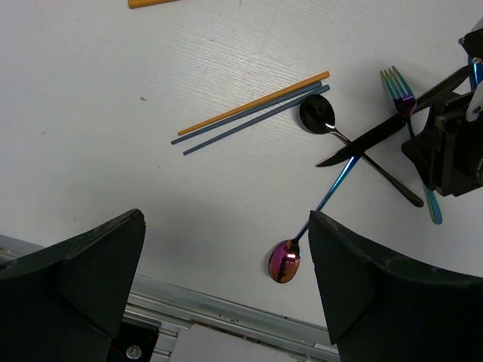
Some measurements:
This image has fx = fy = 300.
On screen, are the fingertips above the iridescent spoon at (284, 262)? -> Yes
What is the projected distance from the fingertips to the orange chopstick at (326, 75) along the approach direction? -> 23.3 cm
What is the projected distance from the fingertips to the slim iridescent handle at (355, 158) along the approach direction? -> 17.3 cm
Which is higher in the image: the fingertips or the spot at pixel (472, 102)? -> The spot at pixel (472, 102)
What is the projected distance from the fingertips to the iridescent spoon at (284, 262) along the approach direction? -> 7.1 cm
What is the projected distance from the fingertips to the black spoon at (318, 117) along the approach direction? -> 19.1 cm
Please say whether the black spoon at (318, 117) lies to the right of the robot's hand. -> Yes
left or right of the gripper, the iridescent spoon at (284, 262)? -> Right
